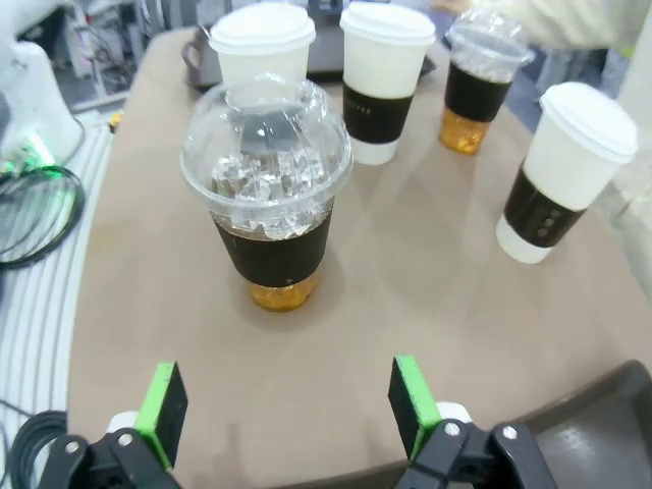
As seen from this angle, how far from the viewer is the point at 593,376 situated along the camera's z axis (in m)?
0.26

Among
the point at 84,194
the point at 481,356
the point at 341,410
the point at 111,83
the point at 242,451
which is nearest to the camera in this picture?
the point at 242,451

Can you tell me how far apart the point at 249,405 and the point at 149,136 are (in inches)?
14.40

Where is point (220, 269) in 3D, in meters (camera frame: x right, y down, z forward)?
(-0.093, 0.014, 0.314)

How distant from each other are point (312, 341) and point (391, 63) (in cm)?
24.6

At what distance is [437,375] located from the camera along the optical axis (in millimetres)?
264

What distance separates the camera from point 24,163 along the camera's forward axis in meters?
0.54

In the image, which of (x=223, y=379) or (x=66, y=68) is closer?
(x=223, y=379)

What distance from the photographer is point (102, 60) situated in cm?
229.5

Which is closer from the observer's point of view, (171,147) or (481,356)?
(481,356)

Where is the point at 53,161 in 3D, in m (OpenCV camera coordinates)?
(-0.542, -0.183, 0.573)

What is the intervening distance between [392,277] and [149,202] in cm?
26.0

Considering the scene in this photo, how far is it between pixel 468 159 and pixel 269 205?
342mm

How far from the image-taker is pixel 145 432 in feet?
0.28

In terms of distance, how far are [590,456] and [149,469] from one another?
0.32m

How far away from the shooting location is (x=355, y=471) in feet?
0.72

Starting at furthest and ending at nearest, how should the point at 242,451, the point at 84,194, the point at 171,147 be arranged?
1. the point at 84,194
2. the point at 171,147
3. the point at 242,451

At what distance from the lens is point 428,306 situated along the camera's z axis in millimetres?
301

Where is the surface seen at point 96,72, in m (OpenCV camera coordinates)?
(-1.610, -1.264, 1.999)

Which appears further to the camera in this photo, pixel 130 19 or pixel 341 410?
pixel 130 19

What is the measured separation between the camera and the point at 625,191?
40.7 centimetres

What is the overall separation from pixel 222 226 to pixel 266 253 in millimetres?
29

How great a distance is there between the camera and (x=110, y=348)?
10.30 inches
